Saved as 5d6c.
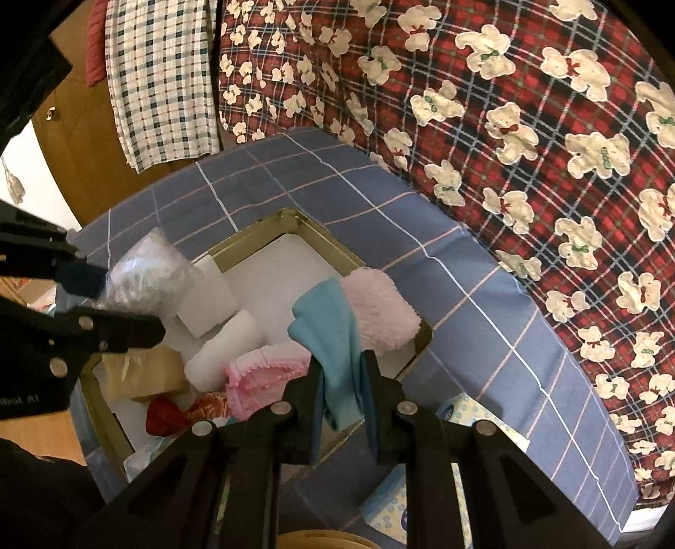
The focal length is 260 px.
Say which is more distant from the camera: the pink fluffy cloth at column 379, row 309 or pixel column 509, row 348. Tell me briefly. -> Pixel column 509, row 348 is the more distant one.
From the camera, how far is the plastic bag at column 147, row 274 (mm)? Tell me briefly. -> I'd estimate 98 mm.
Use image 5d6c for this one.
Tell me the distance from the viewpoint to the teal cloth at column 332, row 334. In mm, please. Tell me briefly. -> It's 118 mm away.
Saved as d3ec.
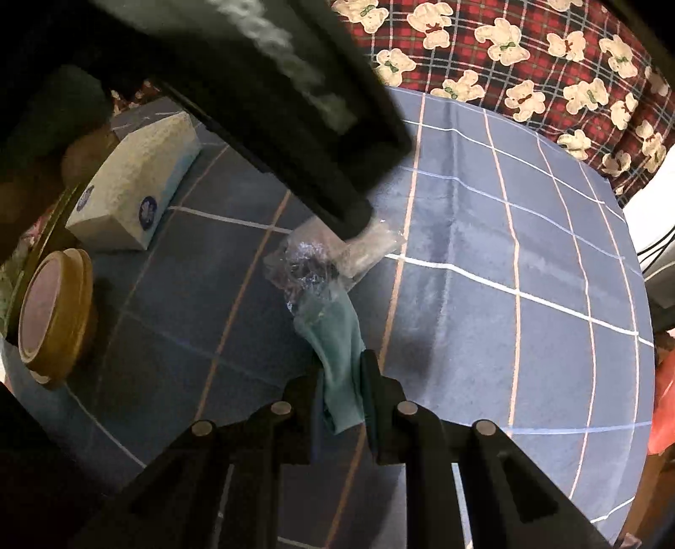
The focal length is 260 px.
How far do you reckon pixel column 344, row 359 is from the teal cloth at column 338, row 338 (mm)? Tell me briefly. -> ~10 mm
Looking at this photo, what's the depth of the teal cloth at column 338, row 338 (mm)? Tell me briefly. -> Somewhere near 114 mm.
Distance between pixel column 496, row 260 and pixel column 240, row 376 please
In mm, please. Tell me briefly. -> ~186 mm
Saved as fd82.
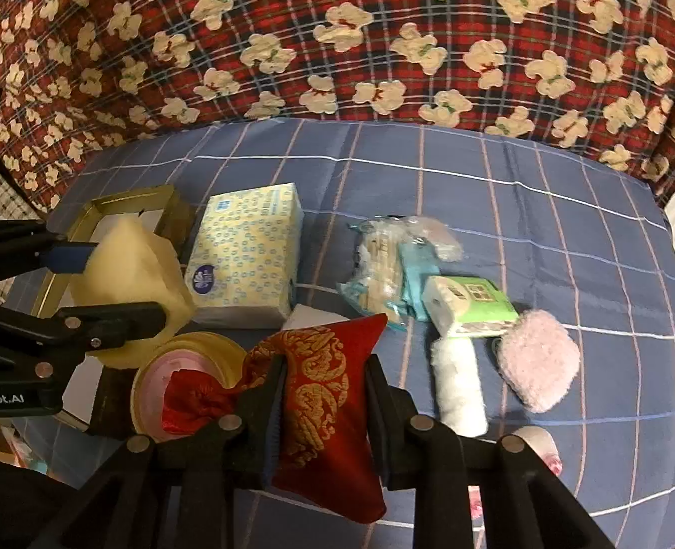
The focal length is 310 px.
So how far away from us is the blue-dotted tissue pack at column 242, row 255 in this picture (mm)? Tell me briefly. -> The blue-dotted tissue pack at column 242, row 255 sits about 246 mm away.
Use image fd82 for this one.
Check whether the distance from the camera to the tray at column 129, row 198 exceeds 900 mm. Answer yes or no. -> no
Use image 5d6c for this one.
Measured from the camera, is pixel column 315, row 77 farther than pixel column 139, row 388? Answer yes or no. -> yes
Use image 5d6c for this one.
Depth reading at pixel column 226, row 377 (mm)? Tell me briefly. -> It's roughly 191 mm from the lens.
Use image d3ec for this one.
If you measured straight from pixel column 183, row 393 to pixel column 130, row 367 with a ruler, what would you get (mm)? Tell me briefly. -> approx 52 mm
